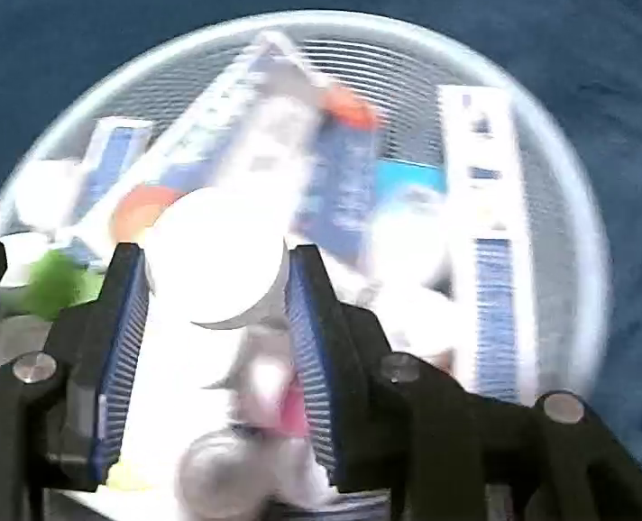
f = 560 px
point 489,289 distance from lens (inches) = 6.4
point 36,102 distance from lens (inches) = 13.9
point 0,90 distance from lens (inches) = 14.3
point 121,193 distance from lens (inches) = 7.6
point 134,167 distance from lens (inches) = 7.8
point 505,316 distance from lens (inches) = 6.3
